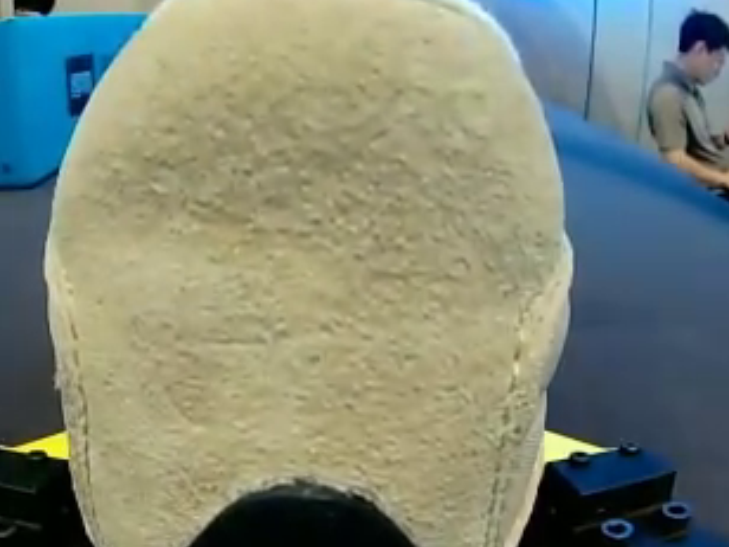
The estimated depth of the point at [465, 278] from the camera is 5.7 centimetres.
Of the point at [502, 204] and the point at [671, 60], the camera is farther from the point at [671, 60].
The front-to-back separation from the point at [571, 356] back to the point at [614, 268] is 7.4 centimetres.
